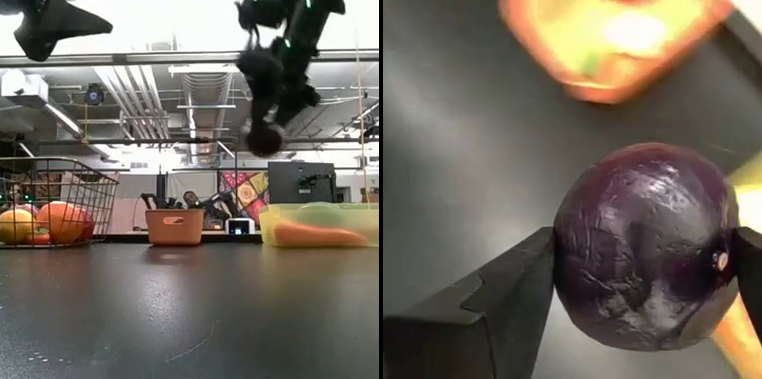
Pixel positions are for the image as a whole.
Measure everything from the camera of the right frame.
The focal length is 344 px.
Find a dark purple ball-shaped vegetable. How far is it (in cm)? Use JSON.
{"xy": [646, 244], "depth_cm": 8.9}
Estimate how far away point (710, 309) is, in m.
0.095
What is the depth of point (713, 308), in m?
0.096
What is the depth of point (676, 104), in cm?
30.4
